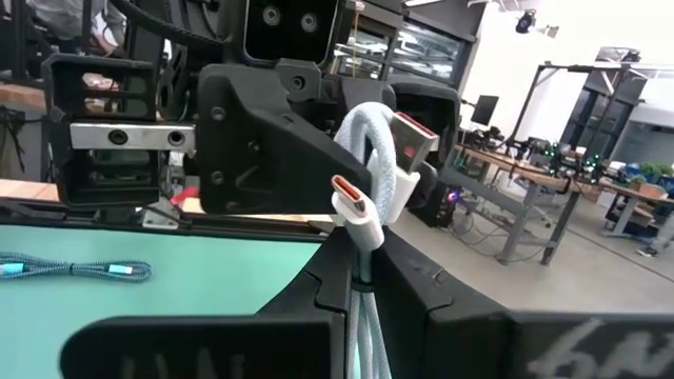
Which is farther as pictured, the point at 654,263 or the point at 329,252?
the point at 654,263

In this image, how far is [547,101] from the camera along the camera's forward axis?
398.2 centimetres

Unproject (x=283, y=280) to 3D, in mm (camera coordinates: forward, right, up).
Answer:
(504, -75, -139)

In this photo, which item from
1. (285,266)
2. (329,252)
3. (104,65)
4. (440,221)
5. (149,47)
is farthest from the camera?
(440,221)

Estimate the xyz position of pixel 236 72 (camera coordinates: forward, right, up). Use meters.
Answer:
(0.133, -0.038, 0.044)

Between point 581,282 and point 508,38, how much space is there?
3.46 m

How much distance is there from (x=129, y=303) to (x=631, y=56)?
5630mm

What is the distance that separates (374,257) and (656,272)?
5079mm

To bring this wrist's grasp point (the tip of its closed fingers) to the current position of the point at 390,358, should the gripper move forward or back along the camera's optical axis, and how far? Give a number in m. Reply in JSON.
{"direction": "back", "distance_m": 0.027}

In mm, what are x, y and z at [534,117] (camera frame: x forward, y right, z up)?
(3981, 2333, 802)

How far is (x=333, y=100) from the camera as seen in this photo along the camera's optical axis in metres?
0.17

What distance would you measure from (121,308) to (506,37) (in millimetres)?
5625

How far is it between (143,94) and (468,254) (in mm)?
3191

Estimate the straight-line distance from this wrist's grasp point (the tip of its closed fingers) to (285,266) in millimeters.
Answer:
452

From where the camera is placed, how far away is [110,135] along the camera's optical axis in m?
0.13

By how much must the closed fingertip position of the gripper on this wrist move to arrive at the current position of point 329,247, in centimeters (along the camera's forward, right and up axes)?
(-2.1, -1.2, 0.3)

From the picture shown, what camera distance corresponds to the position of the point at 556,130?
4.10m

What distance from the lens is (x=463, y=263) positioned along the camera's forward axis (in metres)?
2.79

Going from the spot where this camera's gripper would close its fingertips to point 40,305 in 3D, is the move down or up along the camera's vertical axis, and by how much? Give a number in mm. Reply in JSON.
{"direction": "down", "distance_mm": 105}

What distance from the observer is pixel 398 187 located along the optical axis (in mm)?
100

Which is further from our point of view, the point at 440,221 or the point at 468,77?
the point at 468,77

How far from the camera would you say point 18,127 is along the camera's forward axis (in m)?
1.29

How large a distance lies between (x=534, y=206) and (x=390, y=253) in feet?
11.18

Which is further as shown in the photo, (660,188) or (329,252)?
(660,188)

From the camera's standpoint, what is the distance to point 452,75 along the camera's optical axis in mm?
5141

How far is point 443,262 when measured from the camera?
2.73 meters

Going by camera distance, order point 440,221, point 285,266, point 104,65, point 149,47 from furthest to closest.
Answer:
point 440,221
point 285,266
point 149,47
point 104,65
